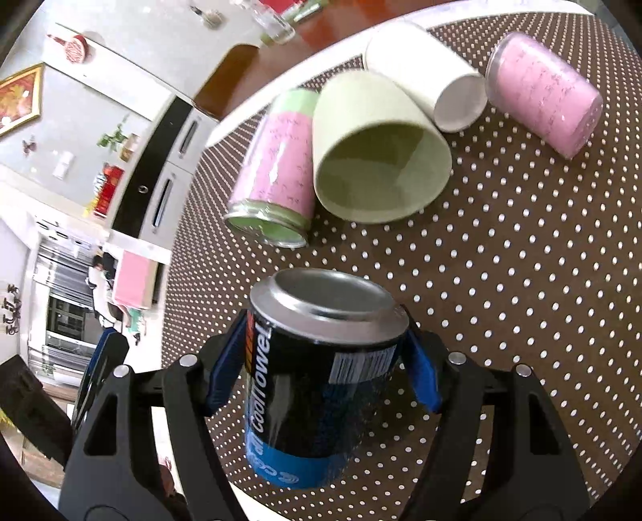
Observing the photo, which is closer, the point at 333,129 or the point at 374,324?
the point at 374,324

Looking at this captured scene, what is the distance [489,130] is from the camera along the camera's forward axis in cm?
13.5

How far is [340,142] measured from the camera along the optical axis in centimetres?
10.7

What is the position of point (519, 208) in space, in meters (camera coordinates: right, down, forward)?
(0.118, -0.023, 0.112)

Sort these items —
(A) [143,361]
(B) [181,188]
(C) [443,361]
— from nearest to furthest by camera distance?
(C) [443,361] → (B) [181,188] → (A) [143,361]

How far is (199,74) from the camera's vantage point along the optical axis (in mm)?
997

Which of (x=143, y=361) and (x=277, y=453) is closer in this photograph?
(x=277, y=453)

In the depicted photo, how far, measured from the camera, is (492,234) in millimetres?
120

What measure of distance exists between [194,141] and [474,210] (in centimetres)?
145.1

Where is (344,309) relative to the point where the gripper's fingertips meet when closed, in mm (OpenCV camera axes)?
(7, -15, -44)

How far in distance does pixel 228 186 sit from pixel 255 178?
0.192 metres

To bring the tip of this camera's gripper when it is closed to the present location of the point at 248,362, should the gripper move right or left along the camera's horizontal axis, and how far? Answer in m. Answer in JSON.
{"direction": "left", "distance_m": 0.030}

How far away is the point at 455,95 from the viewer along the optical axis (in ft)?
0.394

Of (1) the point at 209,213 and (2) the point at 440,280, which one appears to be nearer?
(2) the point at 440,280

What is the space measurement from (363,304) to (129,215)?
3.799ft

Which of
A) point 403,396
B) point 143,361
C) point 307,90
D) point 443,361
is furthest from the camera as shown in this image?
point 143,361

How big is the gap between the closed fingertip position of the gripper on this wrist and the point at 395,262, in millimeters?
59

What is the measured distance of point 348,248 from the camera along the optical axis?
179 millimetres

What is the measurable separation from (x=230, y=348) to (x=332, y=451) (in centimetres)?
6.2

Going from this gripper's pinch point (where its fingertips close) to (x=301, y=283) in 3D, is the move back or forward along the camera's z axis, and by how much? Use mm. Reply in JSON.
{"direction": "back", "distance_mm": 29}

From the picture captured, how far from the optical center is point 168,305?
1.142 feet

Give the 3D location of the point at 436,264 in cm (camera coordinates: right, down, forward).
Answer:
(6.9, 1.0, 13.8)

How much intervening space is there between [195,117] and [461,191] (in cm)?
153.7

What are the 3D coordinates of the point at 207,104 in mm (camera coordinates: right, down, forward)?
(-354, -438, 610)

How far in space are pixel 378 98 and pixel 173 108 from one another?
1.484 meters

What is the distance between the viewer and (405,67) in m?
0.129

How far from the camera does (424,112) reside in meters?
0.138
